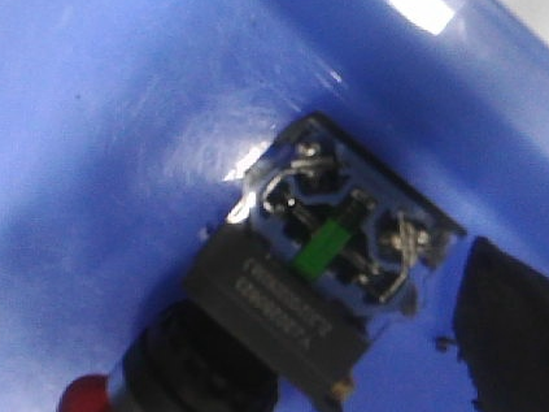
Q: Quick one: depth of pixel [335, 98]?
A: ~13.1 cm
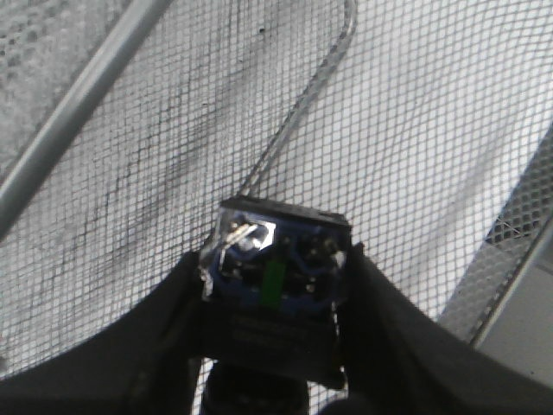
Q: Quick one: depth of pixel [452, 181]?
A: ~24.5 cm
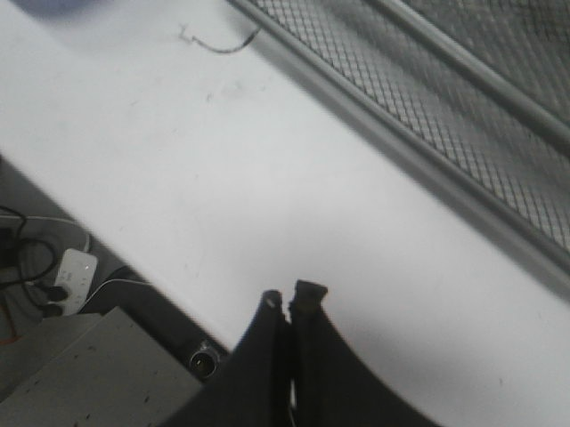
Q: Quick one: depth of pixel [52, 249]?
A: ~102.1 cm
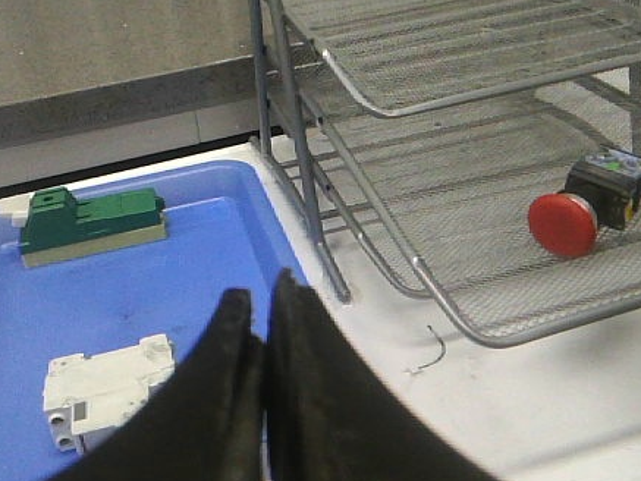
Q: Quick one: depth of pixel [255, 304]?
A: ~52.9 cm
